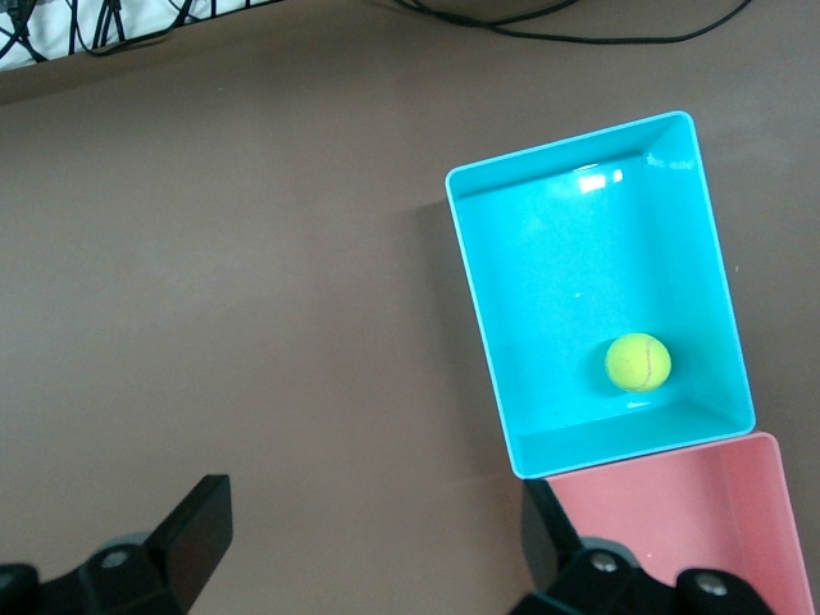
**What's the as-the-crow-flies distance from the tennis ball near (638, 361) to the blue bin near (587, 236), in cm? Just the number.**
15.7

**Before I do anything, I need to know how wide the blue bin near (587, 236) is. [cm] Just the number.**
26.0

